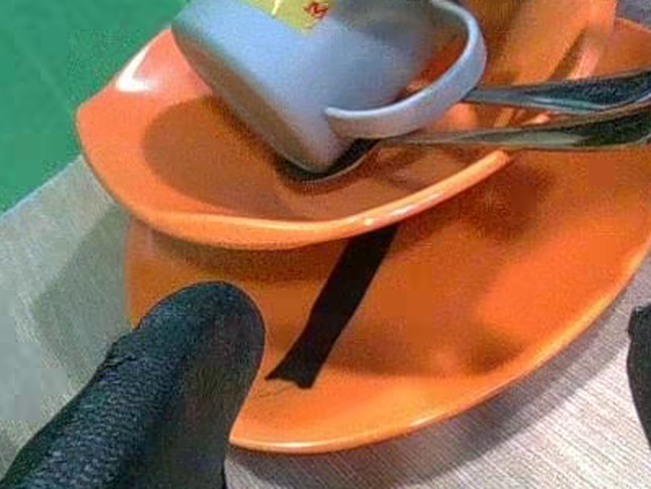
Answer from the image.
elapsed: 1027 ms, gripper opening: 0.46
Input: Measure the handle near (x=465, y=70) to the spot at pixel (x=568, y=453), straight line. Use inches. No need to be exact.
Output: 5 in
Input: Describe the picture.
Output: A tilted pale mug and metal cutlery rest on stacked orange dishes on a light cloth-like surface, with dark gripper fingers at the edges.
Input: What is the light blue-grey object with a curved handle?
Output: It is a mug tipped on its side.
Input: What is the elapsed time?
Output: 1027 ms
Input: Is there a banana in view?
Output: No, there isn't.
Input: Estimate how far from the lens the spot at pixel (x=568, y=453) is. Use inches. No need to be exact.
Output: 7 in
